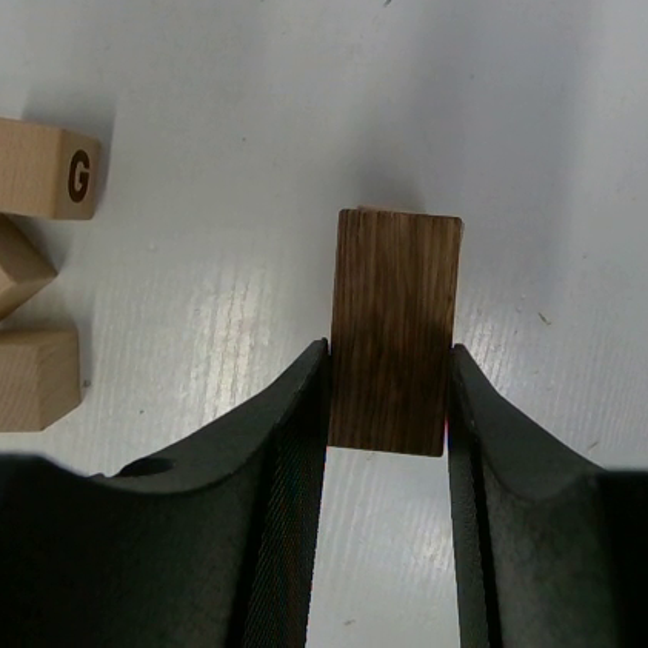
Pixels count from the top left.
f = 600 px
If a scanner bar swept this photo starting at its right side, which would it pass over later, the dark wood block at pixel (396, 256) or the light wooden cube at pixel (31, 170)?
the light wooden cube

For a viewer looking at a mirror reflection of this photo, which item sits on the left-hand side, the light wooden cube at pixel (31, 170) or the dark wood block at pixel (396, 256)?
the dark wood block

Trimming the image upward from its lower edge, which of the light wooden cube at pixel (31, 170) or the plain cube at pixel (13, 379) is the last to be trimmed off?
the light wooden cube

